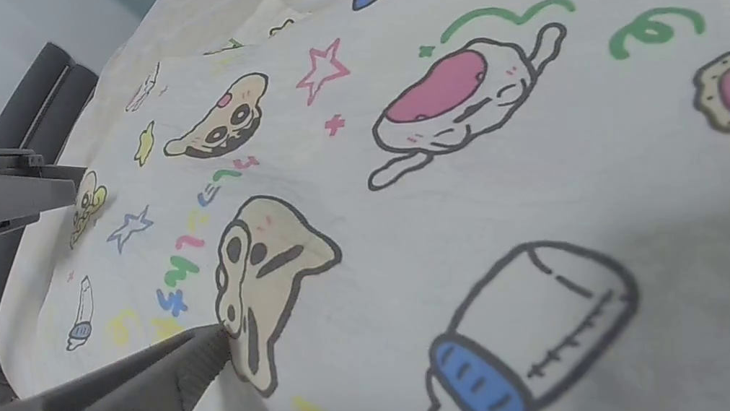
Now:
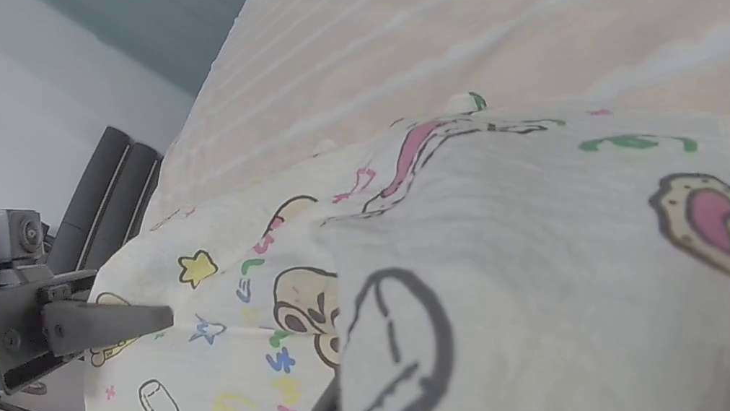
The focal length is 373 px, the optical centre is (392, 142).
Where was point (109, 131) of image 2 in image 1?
[49, 48]
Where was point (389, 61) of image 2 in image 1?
out of view
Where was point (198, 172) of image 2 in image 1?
[151, 69]
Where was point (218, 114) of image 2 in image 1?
[186, 7]
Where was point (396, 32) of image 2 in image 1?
out of view
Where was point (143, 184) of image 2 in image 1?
[79, 111]
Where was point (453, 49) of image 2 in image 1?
out of view
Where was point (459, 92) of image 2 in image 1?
out of view
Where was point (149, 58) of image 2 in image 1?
out of view
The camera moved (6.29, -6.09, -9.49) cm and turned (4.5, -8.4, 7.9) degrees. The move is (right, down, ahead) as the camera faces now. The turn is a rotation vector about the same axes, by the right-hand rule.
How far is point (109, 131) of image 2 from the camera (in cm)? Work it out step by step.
In image 1: (49, 48)
Lens distortion: too large to triangulate
Estimated depth ≈ 175.3 cm
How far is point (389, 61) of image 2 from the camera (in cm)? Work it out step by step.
In image 1: out of view, so can't triangulate
Estimated depth ≈ 29.8 cm
